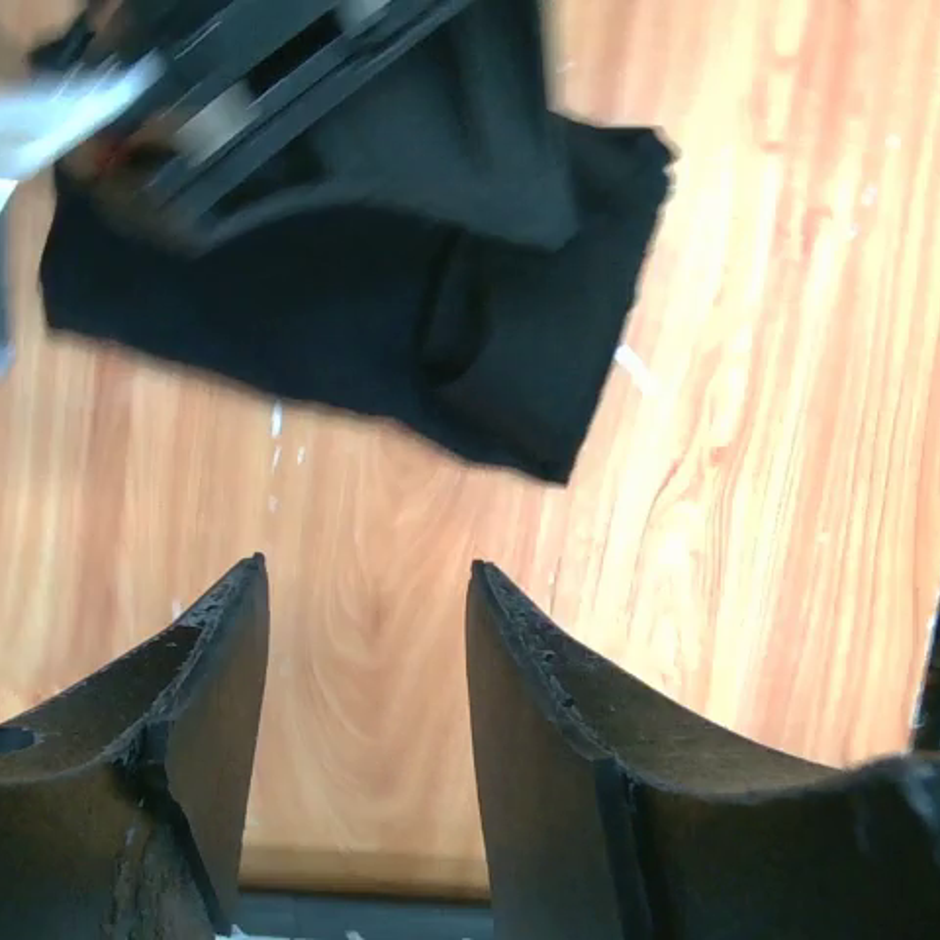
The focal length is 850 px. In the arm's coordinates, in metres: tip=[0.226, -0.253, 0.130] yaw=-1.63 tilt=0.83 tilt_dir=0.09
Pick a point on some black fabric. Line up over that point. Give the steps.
Black fabric: at (363, 312)
Spot straight below the gripper: (426, 506)
Gap right in the picture ≈ -0.020 m
Gap up in the picture ≈ 0.059 m
Picture right, in the arm's axes = (cos(yaw), sin(yaw)) = (cos(-1.63), sin(-1.63)) = (-0.059, -0.998)
Picture up, in the arm's axes = (-sin(yaw), cos(yaw)) = (0.998, -0.059)
Move = gap right × picture right + gap up × picture up = -0.020 × (-0.059, -0.998) + 0.059 × (0.998, -0.059) = (0.060, 0.016) m
New position = tip + move = (0.226, -0.253) + (0.060, 0.016) = (0.286, -0.237) m
Length of the move = √(0.060² + 0.016²) = 0.062 m
Lined up before moving (within 0.02 m)? 0.062 ≥ 0.02, so no
